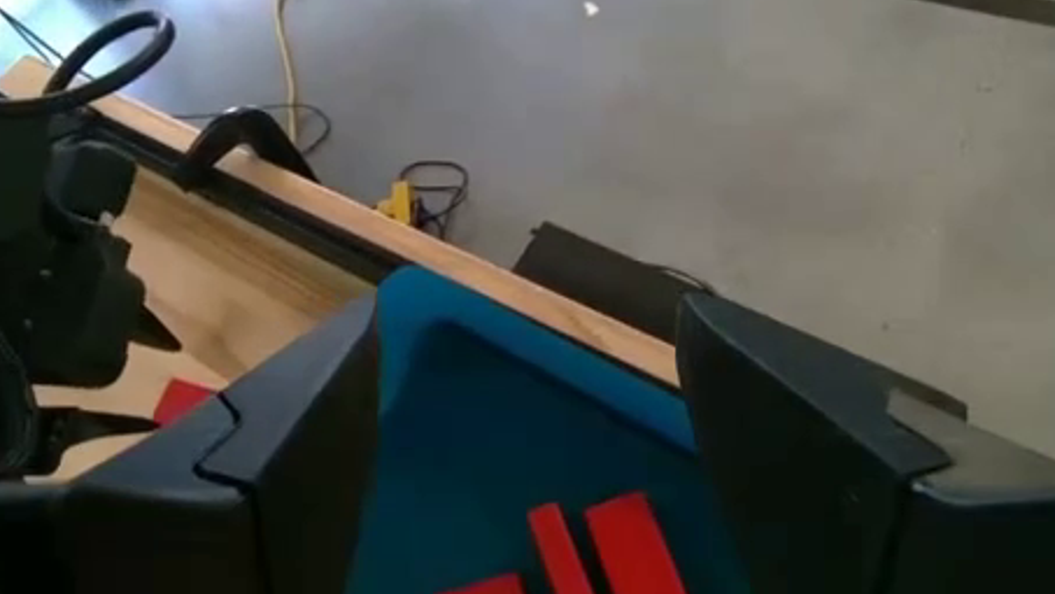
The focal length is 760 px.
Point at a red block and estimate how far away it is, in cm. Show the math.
Location: (634, 557)
Endpoints: (606, 572), (668, 550)
Size in pixels = √((668 - 606)² + (572 - 550)²) = 66 px
Real size ≈ 2.9 cm
Distance = focal length × real size / size in pixels = 760 × 2.9 / 66 = 33.4 cm
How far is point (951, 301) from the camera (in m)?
1.243
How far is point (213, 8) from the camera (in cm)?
217.9
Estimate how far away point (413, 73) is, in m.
1.846
